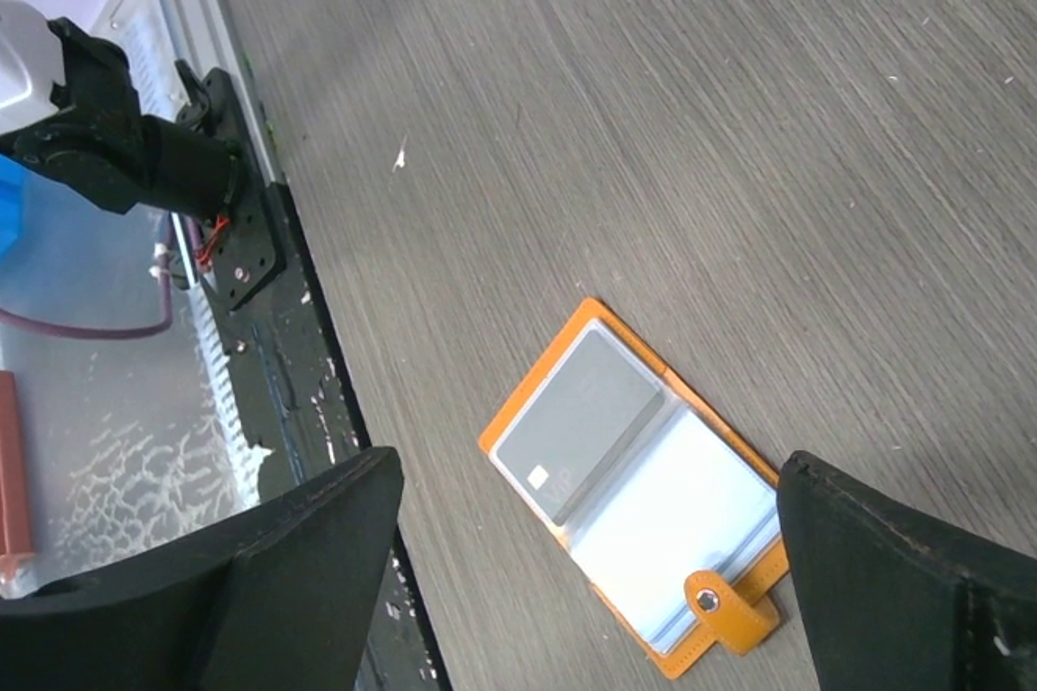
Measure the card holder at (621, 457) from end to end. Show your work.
Real size: about 17.1 cm
Opposite edges: (541, 356), (769, 632)
Apparent size = sqrt((769 - 541)^2 + (632 - 356)^2) = 358 px
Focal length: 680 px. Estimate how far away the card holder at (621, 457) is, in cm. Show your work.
Depth = focal length * real size / apparent size = 680 * 17.1 / 358 = 32.5 cm
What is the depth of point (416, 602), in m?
0.396
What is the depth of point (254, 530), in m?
0.096
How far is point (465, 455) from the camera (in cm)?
38.3
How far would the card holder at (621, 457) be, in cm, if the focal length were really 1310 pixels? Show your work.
Depth = focal length * real size / apparent size = 1310 * 17.1 / 358 = 62.6 cm
